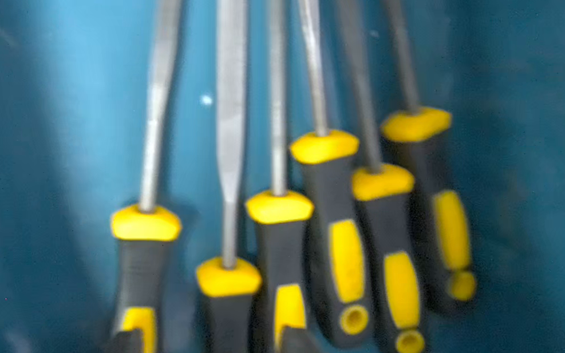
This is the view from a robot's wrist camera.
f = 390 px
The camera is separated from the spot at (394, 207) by 0.121 m.
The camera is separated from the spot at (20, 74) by 0.083 m.
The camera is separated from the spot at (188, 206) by 0.109 m.
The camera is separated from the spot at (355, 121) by 0.120 m.
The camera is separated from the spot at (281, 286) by 0.114 m.
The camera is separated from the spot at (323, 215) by 0.115 m.
